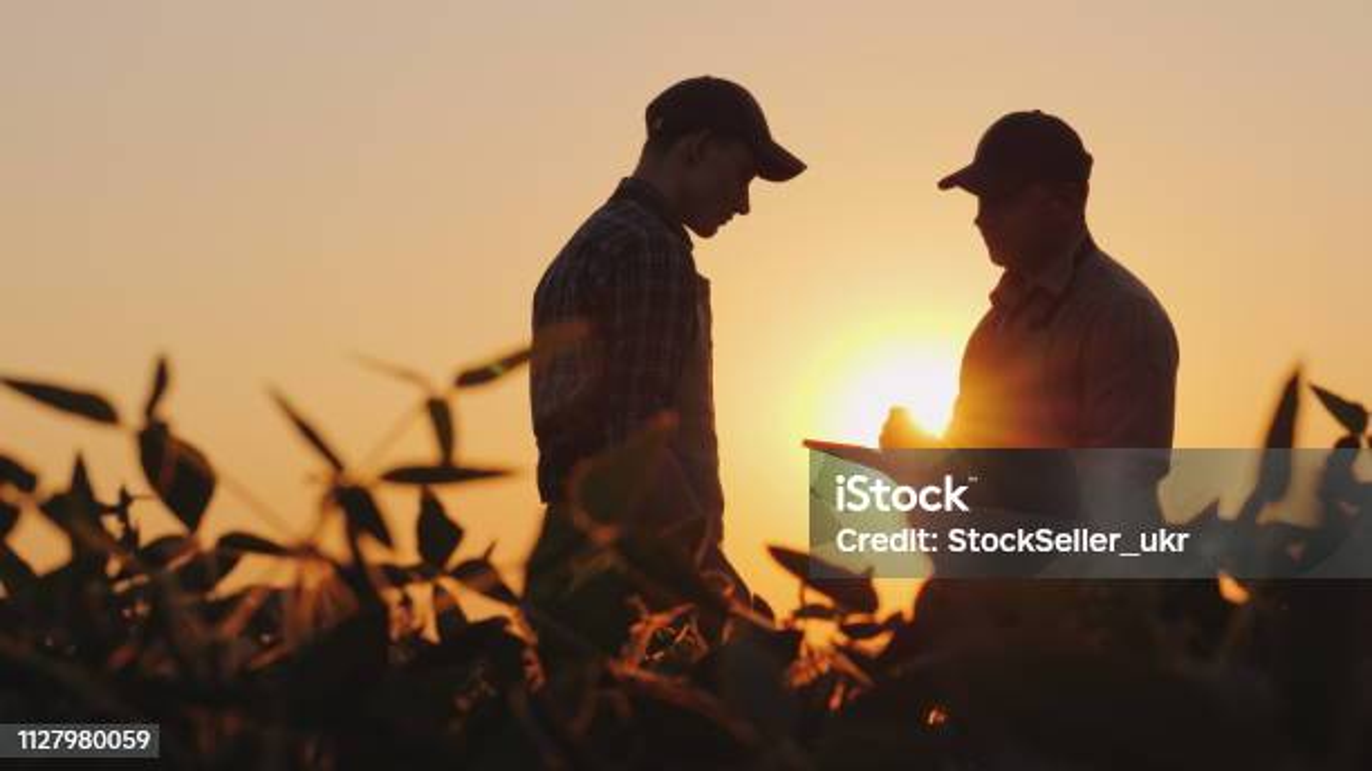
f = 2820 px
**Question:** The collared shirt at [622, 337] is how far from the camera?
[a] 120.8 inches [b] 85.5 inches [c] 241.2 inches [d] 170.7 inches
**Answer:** [d]

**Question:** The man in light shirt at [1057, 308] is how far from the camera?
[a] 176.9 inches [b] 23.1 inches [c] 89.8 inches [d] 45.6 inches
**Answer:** [a]

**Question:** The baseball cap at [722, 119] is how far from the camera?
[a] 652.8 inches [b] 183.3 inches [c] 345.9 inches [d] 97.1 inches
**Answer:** [b]

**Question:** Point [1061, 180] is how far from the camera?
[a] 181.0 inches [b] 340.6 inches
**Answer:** [a]

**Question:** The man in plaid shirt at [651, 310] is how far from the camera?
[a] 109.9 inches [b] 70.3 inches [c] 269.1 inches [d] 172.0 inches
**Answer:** [d]

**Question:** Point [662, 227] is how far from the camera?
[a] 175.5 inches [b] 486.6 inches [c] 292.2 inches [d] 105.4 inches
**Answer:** [a]

